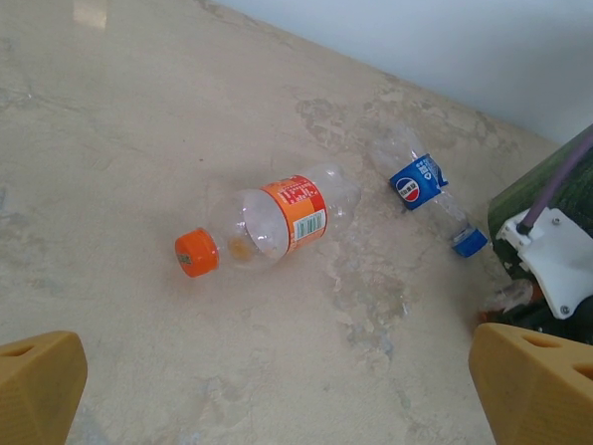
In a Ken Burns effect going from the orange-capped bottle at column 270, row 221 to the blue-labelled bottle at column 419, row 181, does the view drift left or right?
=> Right.
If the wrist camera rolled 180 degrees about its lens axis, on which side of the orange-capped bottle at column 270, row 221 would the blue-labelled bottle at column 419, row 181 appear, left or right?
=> Left.
